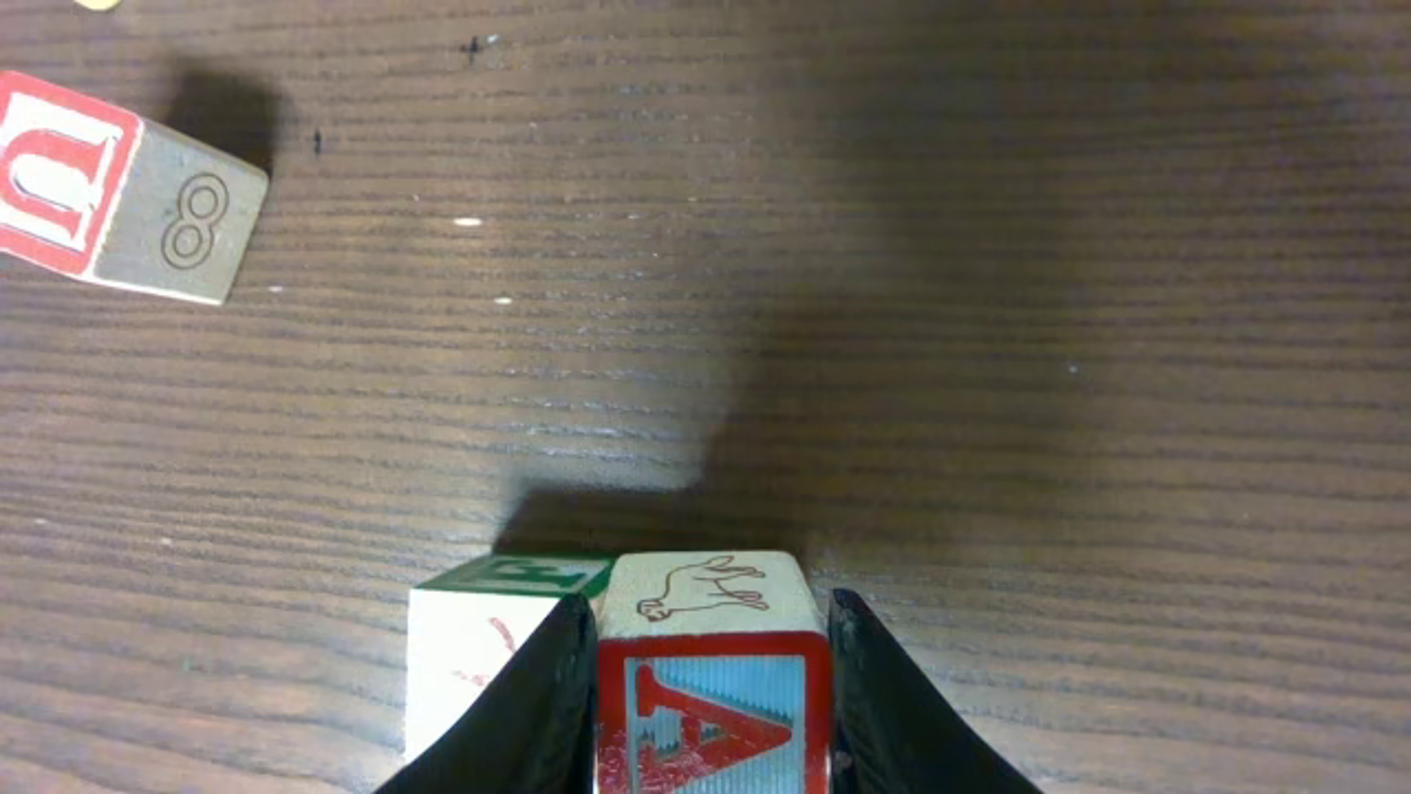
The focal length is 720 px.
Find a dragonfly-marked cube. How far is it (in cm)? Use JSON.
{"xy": [128, 206], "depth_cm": 12.2}
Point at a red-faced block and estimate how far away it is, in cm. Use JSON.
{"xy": [713, 640], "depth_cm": 8.1}
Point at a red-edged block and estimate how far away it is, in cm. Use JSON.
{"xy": [71, 135], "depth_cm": 12.1}
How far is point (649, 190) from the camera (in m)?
0.138
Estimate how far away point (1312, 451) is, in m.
0.120
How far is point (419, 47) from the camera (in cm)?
14.5
